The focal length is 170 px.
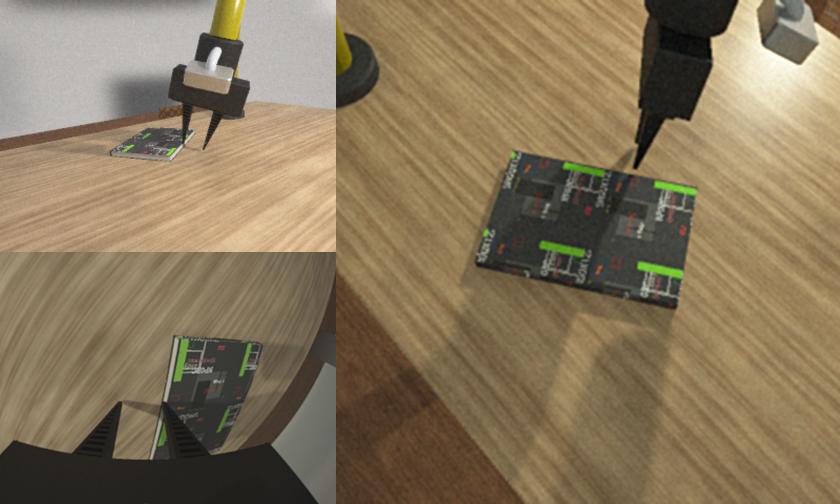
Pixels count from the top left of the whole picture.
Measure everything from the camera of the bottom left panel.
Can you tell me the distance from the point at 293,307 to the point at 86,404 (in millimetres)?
322

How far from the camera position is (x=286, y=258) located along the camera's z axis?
0.17m

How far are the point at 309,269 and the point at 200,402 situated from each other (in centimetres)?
32.2

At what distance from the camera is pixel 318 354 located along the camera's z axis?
190.6cm

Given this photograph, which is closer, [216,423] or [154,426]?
[154,426]

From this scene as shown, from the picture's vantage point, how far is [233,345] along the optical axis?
0.17m

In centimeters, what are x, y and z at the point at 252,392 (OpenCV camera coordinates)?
(13.3, 2.6, 25.2)

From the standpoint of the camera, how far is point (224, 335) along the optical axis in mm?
176

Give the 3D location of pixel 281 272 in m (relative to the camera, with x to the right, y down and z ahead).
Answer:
(0.168, -0.135, 0.176)

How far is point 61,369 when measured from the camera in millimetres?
124

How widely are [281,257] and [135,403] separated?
0.27 meters

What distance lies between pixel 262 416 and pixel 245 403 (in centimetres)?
10.0

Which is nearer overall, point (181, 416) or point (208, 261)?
point (208, 261)

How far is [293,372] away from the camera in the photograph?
0.30 metres

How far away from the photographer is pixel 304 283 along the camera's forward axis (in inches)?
8.32

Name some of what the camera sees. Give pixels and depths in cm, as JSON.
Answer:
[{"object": "book", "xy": [206, 388], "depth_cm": 18.3}]

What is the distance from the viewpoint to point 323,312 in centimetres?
28.8

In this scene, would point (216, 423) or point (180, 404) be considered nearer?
point (180, 404)
